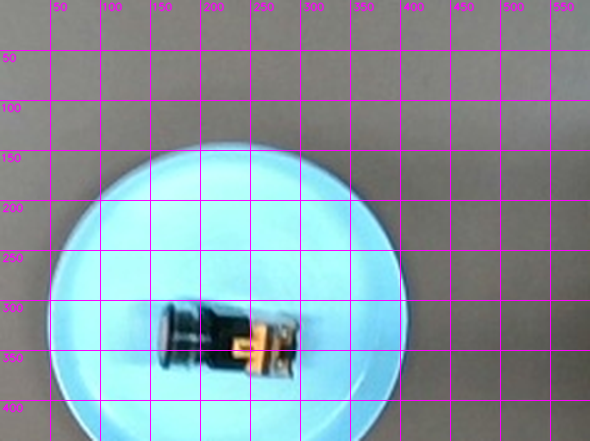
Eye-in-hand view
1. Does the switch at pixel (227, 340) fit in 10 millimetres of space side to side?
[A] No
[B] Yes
[A] No
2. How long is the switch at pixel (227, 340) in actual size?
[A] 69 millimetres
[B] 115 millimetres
[A] 69 millimetres
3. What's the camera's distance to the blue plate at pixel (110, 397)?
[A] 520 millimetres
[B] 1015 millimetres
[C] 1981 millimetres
[A] 520 millimetres
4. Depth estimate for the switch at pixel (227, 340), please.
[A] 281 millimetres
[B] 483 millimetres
[B] 483 millimetres
